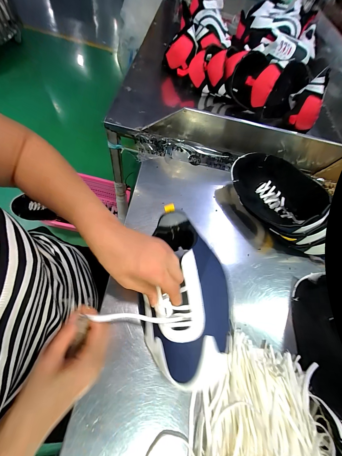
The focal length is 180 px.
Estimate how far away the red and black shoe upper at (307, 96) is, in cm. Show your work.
Edges: (324, 68), (305, 133)
Actual size ≈ 21.6 cm
Size in the image = sqrt((324 - 305)^2 + (133 - 68)^2) = 68 px
Depth = focal length * actual size / size in the image = 180 * 21.6 / 68 = 57.2 cm
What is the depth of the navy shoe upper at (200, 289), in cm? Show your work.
Edges: (181, 211), (181, 389)
Actual size ≈ 27.3 cm
Size in the image = 389 - 211 = 178 px
Depth = focal length * actual size / size in the image = 180 * 27.3 / 178 = 27.6 cm
